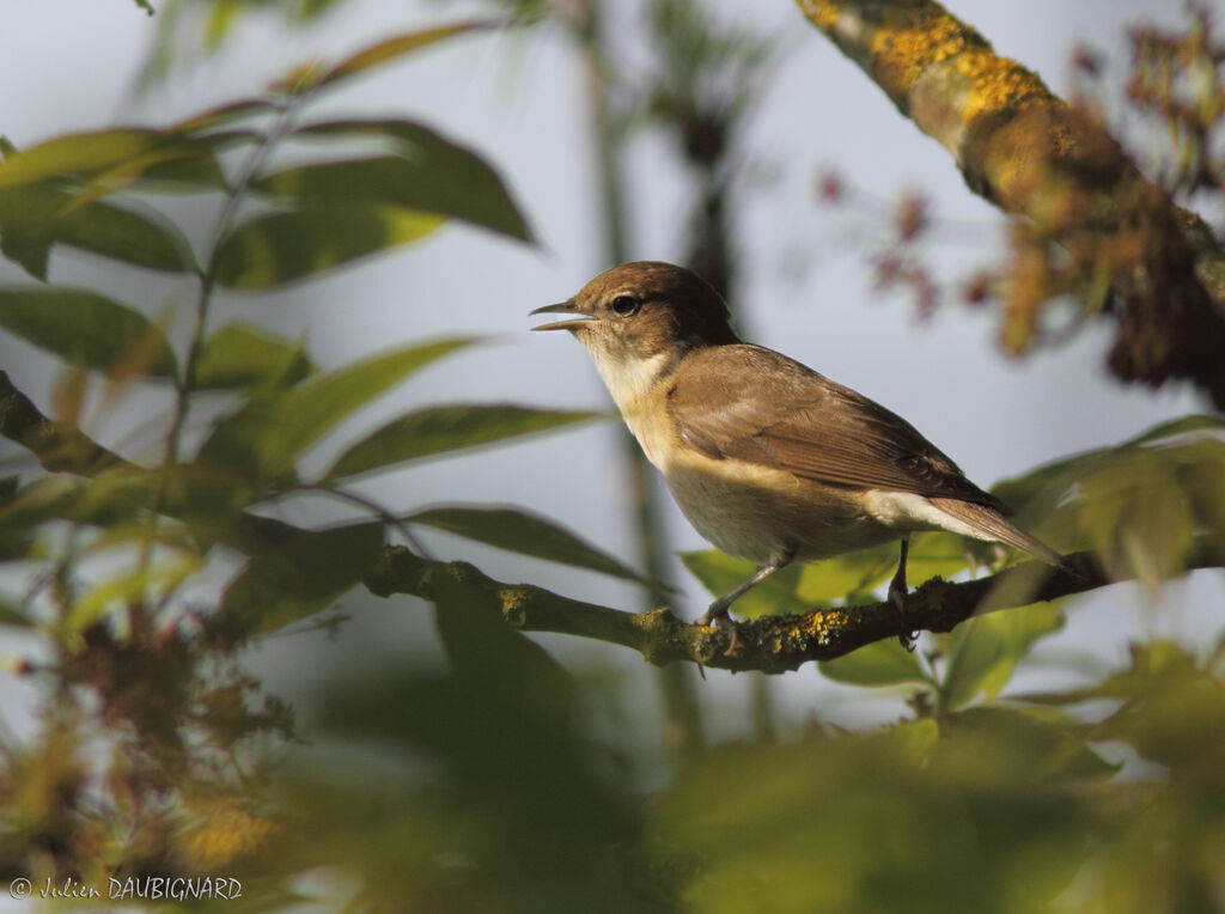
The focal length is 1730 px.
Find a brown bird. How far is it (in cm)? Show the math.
Position in the image: (767, 434)
Opposite edges: (550, 305), (1061, 562)
Apparent span = √((1061 - 550)² + (562 - 305)²) = 572 px
True span ≈ 13.0 cm
Depth = focal length × true span / apparent span = 1730 × 13.0 / 572 = 39.3 cm
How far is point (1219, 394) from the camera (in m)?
0.291
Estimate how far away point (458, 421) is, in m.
0.244
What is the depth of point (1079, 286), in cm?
29.9
